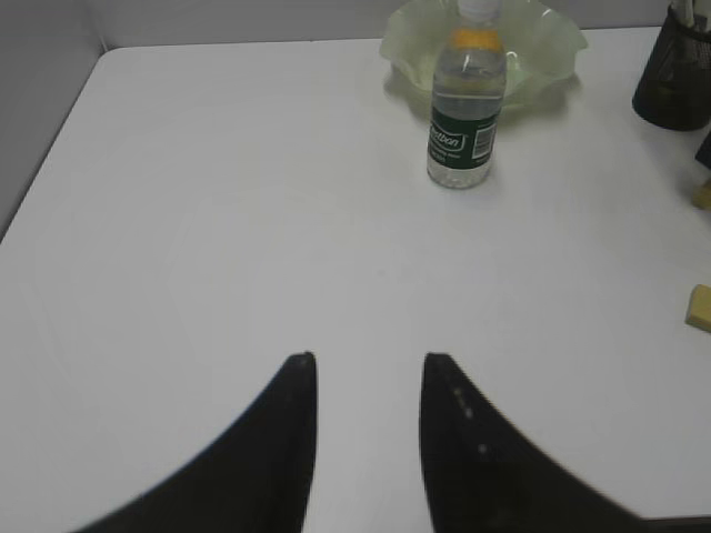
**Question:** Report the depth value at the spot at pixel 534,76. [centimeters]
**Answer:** The spot at pixel 534,76 sits about 55.2 cm away.

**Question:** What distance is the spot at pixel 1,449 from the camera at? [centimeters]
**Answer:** Roughly 34.7 cm from the viewpoint.

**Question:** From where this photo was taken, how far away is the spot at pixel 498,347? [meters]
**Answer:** Roughly 0.390 m from the viewpoint.

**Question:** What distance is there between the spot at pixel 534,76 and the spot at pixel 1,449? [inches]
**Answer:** Roughly 21.4 in in a straight line.

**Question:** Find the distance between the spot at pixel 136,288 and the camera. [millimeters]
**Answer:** That's 432 mm.

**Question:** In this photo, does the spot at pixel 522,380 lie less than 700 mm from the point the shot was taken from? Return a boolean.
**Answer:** true

